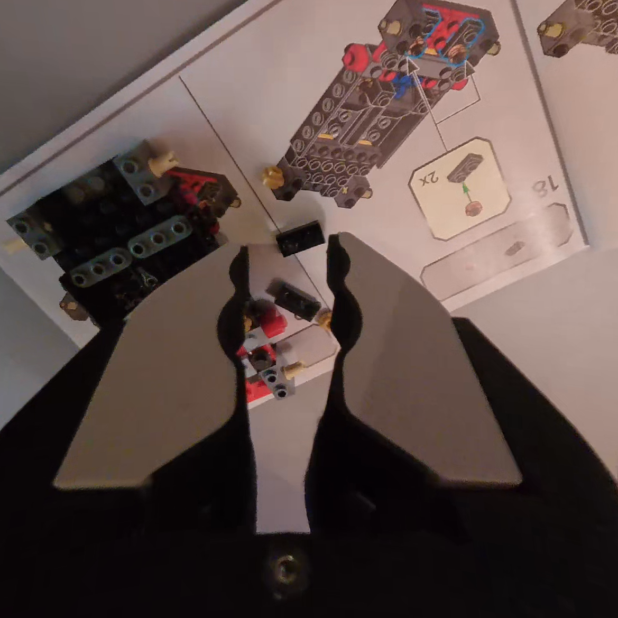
Q1. Find the depth of the surface at (440,407). Reply in plain English.
A1. Approximately 7.6cm.

Q2. If you measured from the camera, would the surface at (85,350) or the surface at (489,8) be closer? Reply in plain English.
A2. The surface at (85,350), I think.

Q3. Is the surface at (337,260) or the surface at (44,395) the nearer one? Reply in plain English.
A3. The surface at (44,395) is closest.

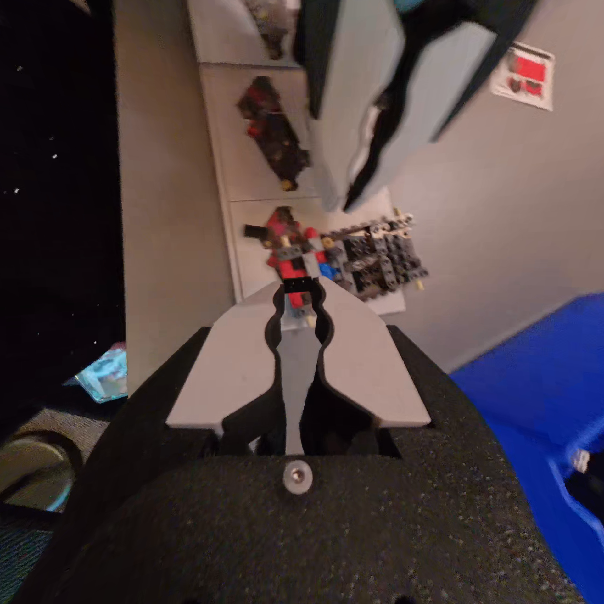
Q4. Find the depth of the surface at (350,84). Reply in plain English.
A4. Approximately 10.3cm.

Q5. If you measured from the camera, would the surface at (24,458) or the surface at (372,29) be closer? Reply in plain English.
A5. The surface at (372,29), I think.

Q6. Is the surface at (193,141) or the surface at (430,343) the nearer one? Reply in plain English.
A6. The surface at (193,141) is closest.

